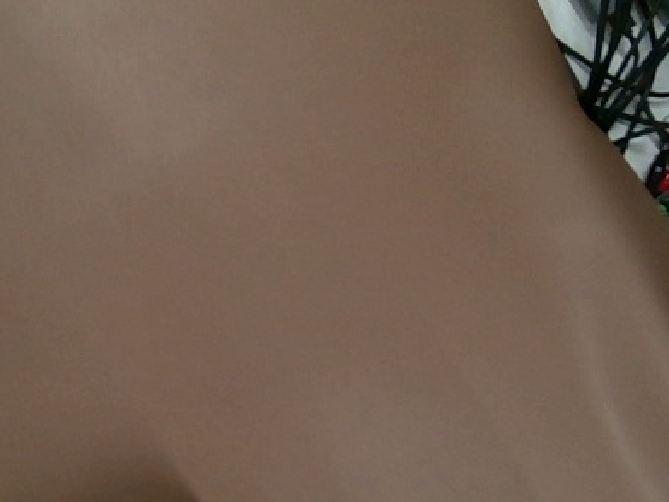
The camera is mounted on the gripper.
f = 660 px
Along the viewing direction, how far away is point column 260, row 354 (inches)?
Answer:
19.9in
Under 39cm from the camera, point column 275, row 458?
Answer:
No
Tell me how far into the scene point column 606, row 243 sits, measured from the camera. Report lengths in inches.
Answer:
22.3in
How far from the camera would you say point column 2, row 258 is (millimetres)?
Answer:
470mm
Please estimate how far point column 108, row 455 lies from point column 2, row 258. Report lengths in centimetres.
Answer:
16.7cm
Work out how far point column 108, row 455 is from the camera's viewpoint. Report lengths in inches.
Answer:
18.9in
